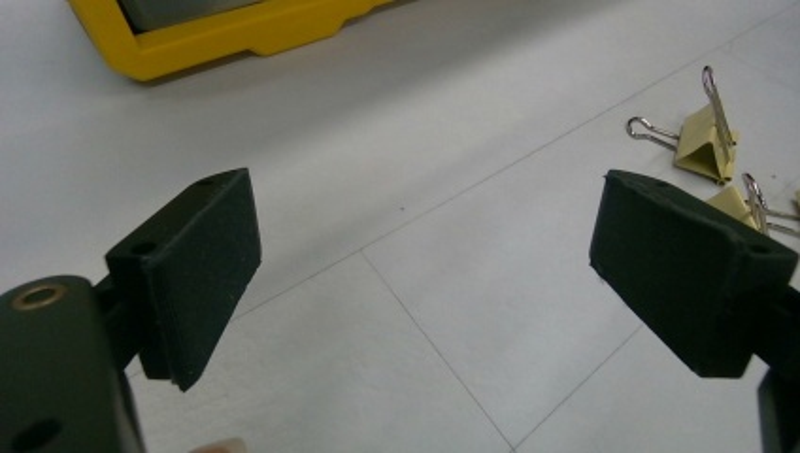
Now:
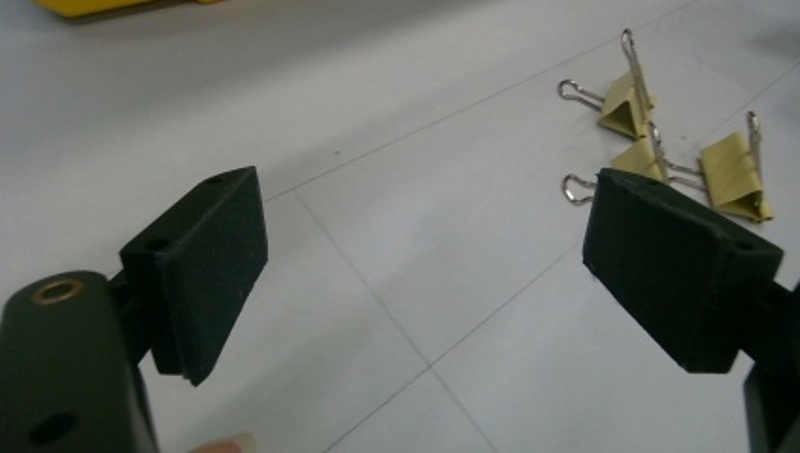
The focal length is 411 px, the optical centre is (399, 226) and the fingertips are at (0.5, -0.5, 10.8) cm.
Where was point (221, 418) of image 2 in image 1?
out of view
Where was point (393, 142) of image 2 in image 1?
[458, 195]
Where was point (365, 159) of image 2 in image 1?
[430, 215]
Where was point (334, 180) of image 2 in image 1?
[400, 239]
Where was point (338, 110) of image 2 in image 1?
[401, 161]
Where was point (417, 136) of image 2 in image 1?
[483, 188]
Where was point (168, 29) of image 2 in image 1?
[234, 84]
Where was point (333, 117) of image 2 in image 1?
[396, 170]
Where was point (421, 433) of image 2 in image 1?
out of view
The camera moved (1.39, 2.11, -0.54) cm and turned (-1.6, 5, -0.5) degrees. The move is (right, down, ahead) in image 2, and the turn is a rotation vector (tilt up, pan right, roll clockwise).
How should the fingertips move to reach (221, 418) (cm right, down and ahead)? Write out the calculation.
In image 1: out of view, so can't triangulate
Depth by eye ~ 12.6 cm
Right of the camera = (x - centre x) * depth / focal length = (221 - 399) * 12.6 / 411 = -5.5 cm
Down from the camera = (y - centre y) * depth / focal length = (418 - 226) * 12.6 / 411 = 5.9 cm
Offset = (right, down, depth) - fingertips = (-5.5, 5.9, 12.6) - (0.5, -0.5, 10.8) = (-6.0, 6.4, 1.8) cm
Would closing now pinch that exact spot? no
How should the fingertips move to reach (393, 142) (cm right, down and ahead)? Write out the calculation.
In image 1: (458, 195)
Lens distortion: small
With the camera's turn undone = (458, 195) rotated by (1.6, -5, 0.5) degrees = (422, 184)
Parallax in y = 184 - 142 = 42 px
Pixels from centre = 184 - 226 = -42 px
Depth = (focal length * move down - pixels from centre * move ahead) / parallax = (411 * 2.11 - (-42) * (-0.54)) / 42 = (867.21 - 22.68) / 42 = 844.53 / 42 = 20.1 cm
Right of the camera = (x - centre x) * depth / focal length = (393 - 399) * 20.1 / 411 = -0.3 cm
Down from the camera = (y - centre y) * depth / focal length = (142 - 226) * 20.1 / 411 = -4.1 cm
Offset = (right, down, depth) - fingertips = (-0.3, -4.1, 20.1) - (0.5, -0.5, 10.8) = (-0.8, -3.6, 9.3) cm
Would closing now pinch that exact spot? no
